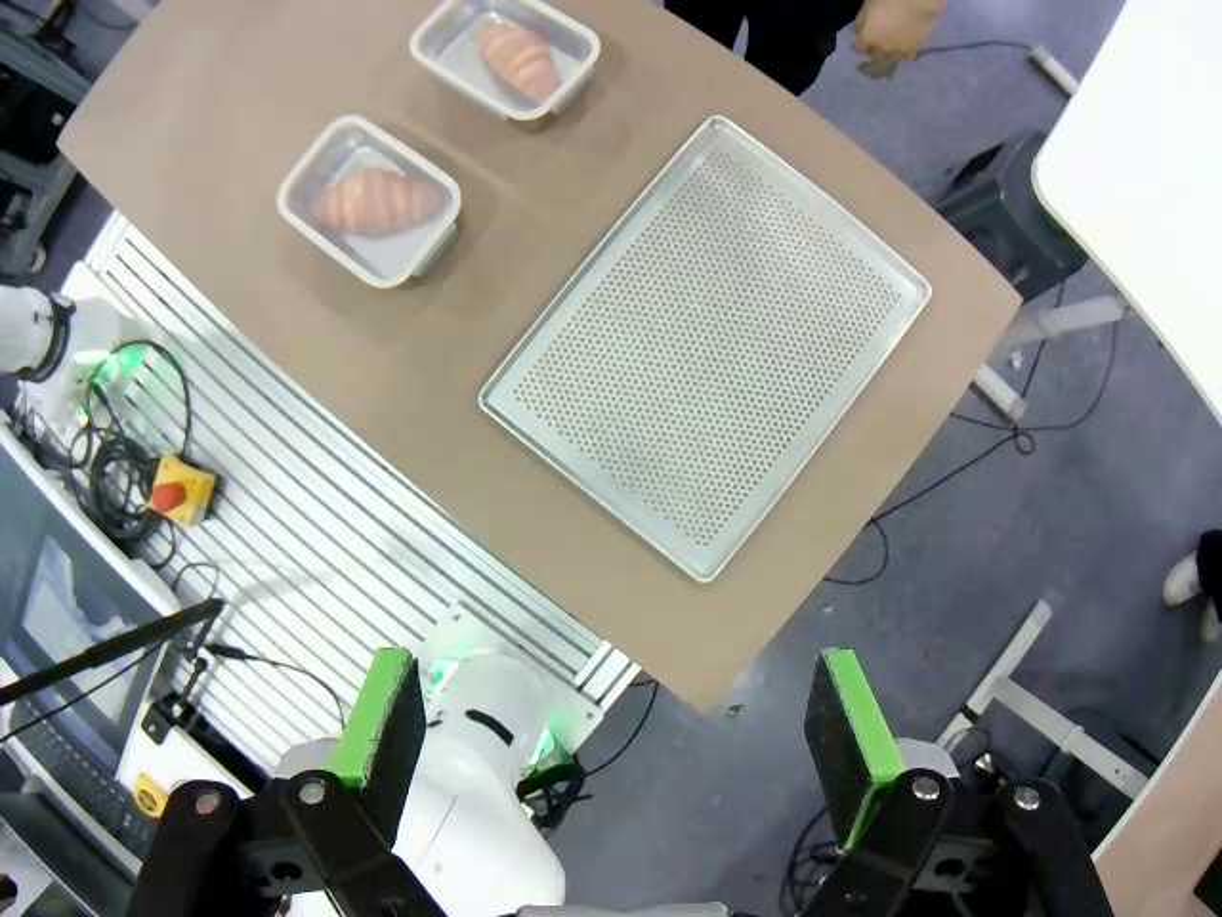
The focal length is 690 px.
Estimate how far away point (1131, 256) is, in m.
0.677
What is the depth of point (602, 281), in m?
0.693
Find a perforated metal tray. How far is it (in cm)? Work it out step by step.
Pixel: (705, 346)
Endpoints: (593, 252), (823, 439)
Size in pixels = √((823 − 593)² + (439 − 252)²) = 296 px
True size ≈ 30.6 cm
Distance = focal length × true size / size in pixels = 690 × 30.6 / 296 = 71.3 cm
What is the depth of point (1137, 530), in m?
1.576
